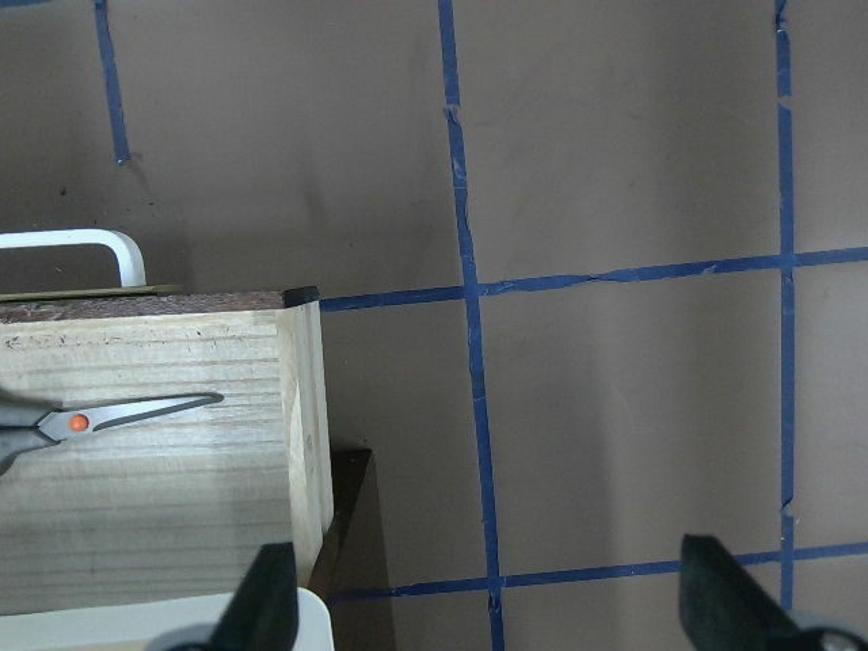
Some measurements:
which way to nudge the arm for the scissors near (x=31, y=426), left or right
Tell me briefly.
Left, that's it.

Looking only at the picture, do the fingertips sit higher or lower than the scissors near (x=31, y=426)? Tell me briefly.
The fingertips are lower in the picture.

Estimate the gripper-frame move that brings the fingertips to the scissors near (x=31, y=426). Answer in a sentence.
It's 245 mm to the left, 22 mm down and 198 mm forward in the gripper's frame.

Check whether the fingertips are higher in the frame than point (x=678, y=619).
Yes.

